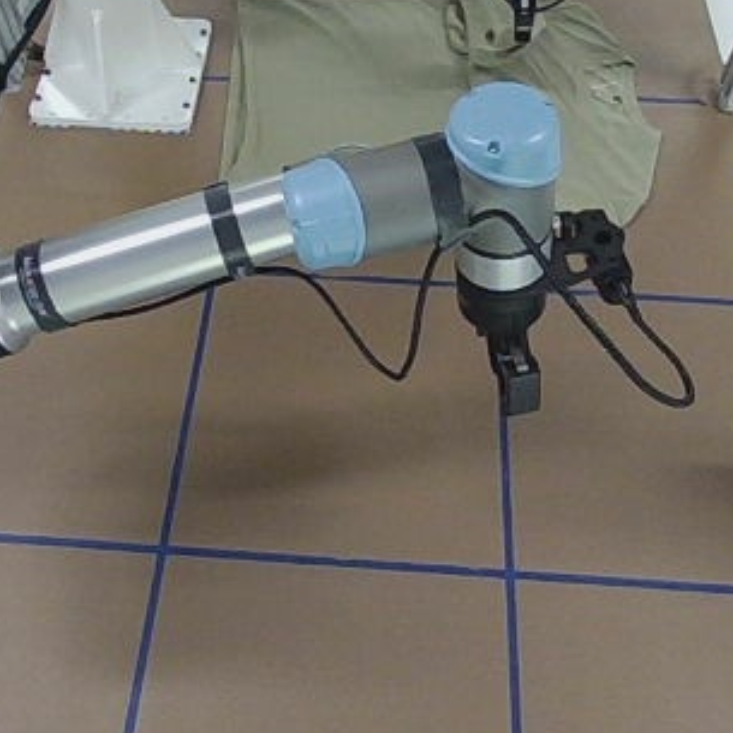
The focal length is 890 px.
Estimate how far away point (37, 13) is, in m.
1.43
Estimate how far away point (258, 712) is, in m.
0.93
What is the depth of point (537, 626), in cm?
97.7
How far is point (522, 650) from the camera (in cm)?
96.1
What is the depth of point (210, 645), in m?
0.96
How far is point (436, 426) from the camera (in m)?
1.12
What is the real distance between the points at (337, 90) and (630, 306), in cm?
89.3
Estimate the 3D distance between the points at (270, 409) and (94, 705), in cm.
38.7
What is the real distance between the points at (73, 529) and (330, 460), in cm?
31.3
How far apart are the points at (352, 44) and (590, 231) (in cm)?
91.7
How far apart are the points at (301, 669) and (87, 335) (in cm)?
51.6
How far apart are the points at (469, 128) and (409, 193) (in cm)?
5.8
